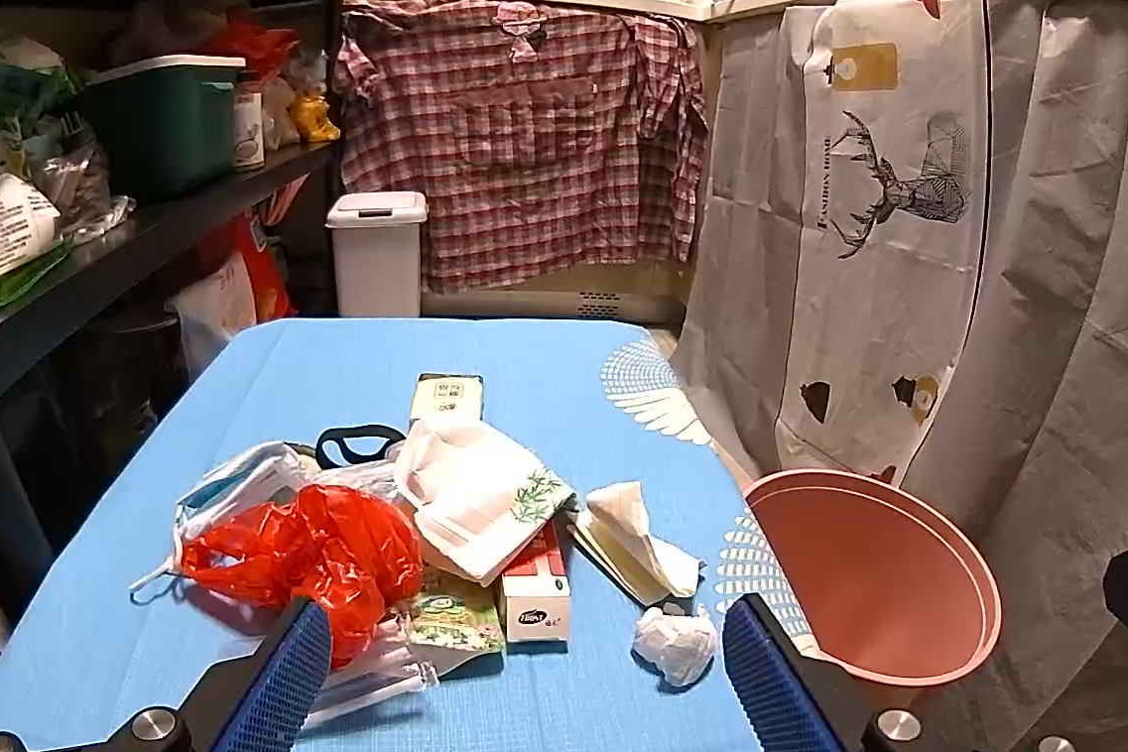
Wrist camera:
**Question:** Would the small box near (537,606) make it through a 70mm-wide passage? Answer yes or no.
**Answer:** Yes.

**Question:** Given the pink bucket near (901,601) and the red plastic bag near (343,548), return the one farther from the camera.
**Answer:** pink bucket

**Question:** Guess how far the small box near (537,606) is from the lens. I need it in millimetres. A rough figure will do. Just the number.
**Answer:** 304

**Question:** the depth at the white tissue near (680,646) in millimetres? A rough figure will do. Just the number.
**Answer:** 278

